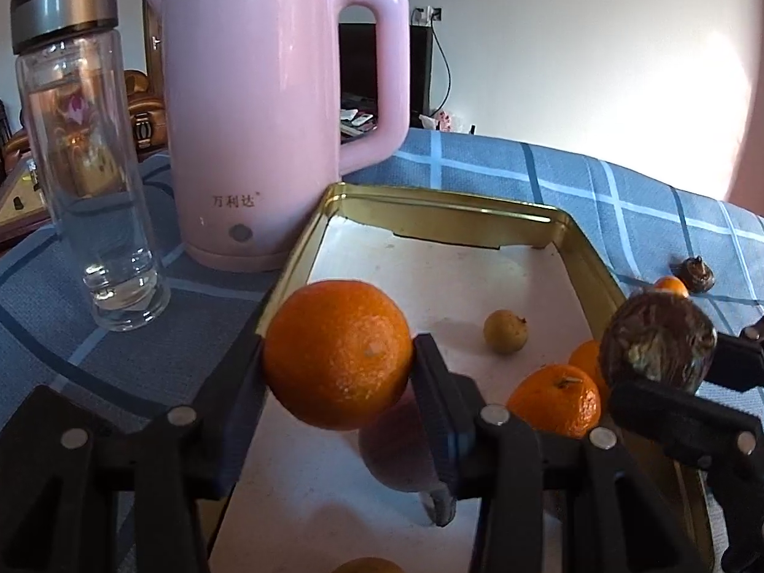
Suppose one were moved onto the camera's line of sight to the other, both keeping their distances. Which of the tall pink electric kettle or the small orange seen at 337,343 would be blocked?
[A] the small orange
[B] the tall pink electric kettle
B

Sharing only one half of the picture, right or left, which half would mostly leave out the tall pink electric kettle?
[A] left
[B] right
B

If someone wrongly assumed the tall pink electric kettle and the small orange seen at 337,343 were equally far from the camera, would they underestimate or overestimate how big the tall pink electric kettle is compared with the small orange seen at 337,343?
[A] overestimate
[B] underestimate
B

